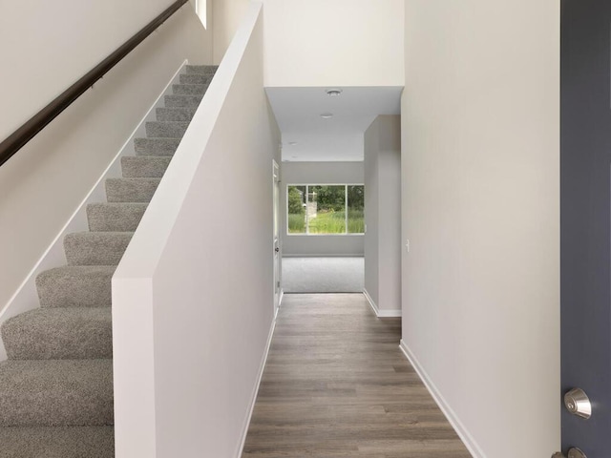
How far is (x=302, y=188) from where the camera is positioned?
10828mm

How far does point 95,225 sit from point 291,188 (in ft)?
28.1

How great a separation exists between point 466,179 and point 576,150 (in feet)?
4.44

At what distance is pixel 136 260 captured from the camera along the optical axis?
0.89m

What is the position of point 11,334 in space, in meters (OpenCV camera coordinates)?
(-1.28, 0.46, 1.61)

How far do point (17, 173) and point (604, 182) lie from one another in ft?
7.43

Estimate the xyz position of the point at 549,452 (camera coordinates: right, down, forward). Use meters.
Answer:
(0.92, 0.85, 1.40)

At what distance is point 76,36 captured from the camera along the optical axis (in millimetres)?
2283

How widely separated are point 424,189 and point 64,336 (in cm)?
242

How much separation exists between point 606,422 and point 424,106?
247cm

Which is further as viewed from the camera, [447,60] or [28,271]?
[447,60]

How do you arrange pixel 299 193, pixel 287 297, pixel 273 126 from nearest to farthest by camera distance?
pixel 273 126
pixel 287 297
pixel 299 193

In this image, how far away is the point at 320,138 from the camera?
6.13m

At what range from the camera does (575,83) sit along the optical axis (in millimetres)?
760

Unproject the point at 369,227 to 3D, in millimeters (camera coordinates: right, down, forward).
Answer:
(915, -20, 5250)

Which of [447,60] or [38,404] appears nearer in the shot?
[38,404]

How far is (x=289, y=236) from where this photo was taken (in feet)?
35.3

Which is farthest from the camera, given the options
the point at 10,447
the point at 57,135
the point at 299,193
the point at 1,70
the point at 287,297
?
the point at 299,193

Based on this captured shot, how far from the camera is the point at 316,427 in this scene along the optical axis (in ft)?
7.41

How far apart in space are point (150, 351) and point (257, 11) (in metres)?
2.93

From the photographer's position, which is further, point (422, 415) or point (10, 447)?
point (422, 415)

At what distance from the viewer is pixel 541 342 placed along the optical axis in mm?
1438

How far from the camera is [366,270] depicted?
565 cm
